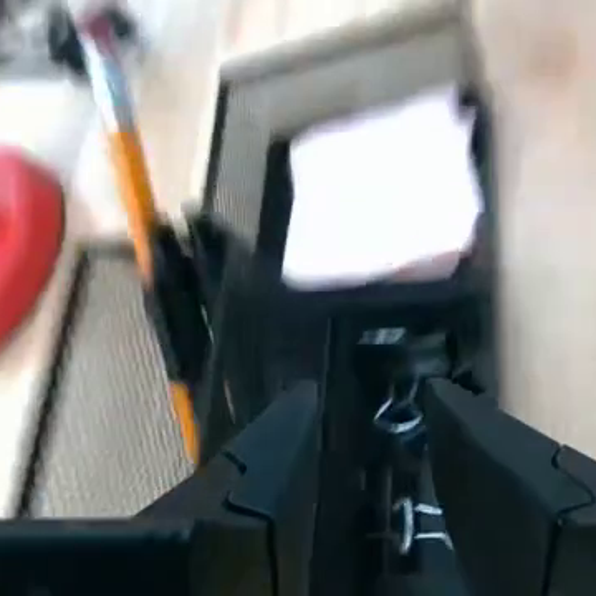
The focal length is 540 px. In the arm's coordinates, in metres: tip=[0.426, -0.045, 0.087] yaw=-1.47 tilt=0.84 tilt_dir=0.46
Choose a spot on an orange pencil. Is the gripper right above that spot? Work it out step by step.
Orange pencil: pixel (136, 197)
Spot straight below the gripper: (443, 458)
Error right in the picture ≈ -0.059 m
Error up in the picture ≈ 0.057 m
Picture right, in the arm's axes = (cos(yaw), sin(yaw)) = (cos(-1.47), sin(-1.47)) = (0.101, -0.995)
Picture up, in the arm's axes = (-sin(yaw), cos(yaw)) = (0.995, 0.101)
Move = error right × picture right + error up × picture up = -0.059 × (0.101, -0.995) + 0.057 × (0.995, 0.101) = (0.051, 0.064) m
Target = tip + move = (0.426, -0.045) + (0.051, 0.064) = (0.477, 0.019) m
Length of the move = √(0.051² + 0.064²) = 0.082 m
Lined up (within 0.02 m)? 0.082 ≥ 0.02, so no
